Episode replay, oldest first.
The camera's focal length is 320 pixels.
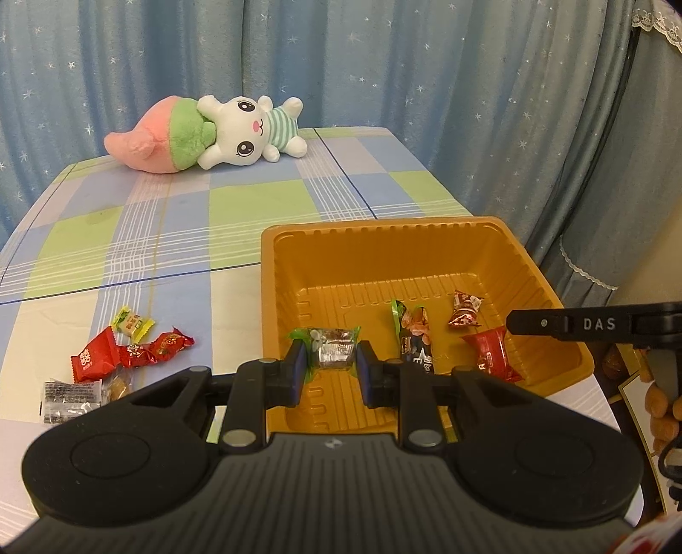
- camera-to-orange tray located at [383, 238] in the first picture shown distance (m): 0.322
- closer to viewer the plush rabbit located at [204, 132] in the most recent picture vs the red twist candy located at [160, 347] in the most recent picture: red twist candy
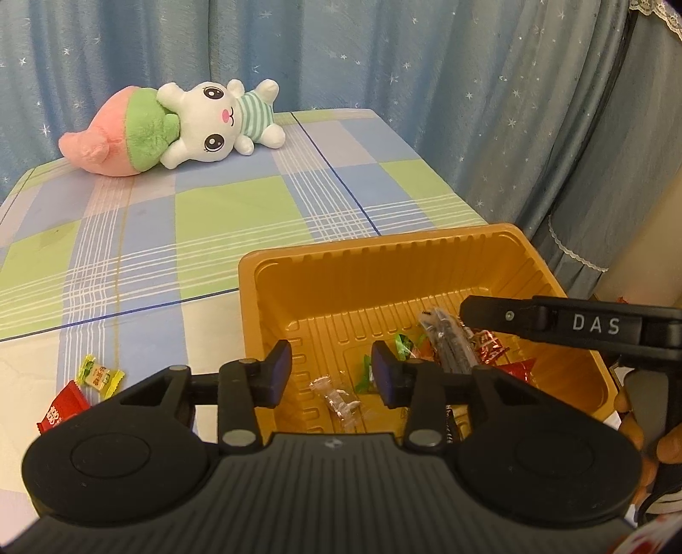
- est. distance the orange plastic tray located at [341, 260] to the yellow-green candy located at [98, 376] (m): 0.235
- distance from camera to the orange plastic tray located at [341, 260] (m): 0.255
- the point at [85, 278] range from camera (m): 0.280
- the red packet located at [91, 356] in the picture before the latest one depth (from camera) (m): 0.223
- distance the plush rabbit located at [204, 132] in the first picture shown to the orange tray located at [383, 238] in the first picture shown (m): 0.351
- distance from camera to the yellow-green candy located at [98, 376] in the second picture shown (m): 0.207
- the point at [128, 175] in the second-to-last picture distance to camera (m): 0.496
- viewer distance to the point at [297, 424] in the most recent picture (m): 0.207
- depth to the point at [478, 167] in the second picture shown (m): 1.072
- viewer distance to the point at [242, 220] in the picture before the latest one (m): 0.412
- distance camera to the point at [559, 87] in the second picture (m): 0.735
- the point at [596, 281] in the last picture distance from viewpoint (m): 1.013
